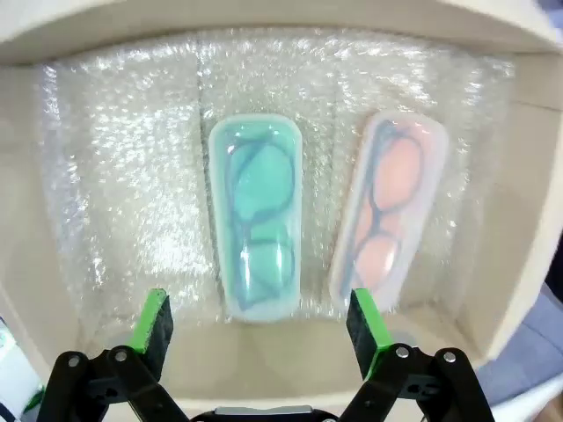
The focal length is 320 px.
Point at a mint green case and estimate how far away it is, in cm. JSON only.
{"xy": [256, 217], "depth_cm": 22.0}
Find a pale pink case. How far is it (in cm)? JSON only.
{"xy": [390, 212], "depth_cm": 22.3}
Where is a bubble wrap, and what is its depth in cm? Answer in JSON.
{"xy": [115, 176], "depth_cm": 21.8}
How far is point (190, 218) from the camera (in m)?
0.24
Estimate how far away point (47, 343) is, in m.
0.18
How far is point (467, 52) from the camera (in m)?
0.18
